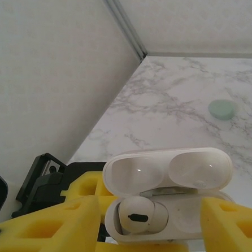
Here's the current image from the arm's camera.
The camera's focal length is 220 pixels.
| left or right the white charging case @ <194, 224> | right |
